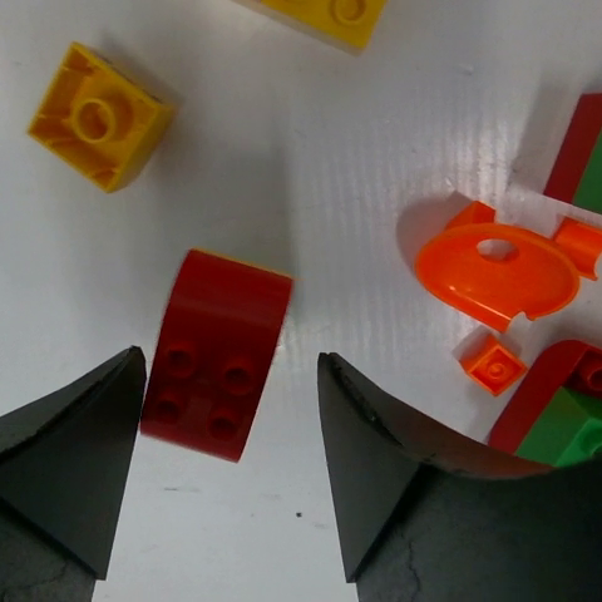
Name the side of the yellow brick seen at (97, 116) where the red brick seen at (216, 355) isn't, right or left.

left

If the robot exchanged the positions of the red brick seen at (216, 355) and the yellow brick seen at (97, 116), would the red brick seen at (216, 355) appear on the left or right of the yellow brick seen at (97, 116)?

left

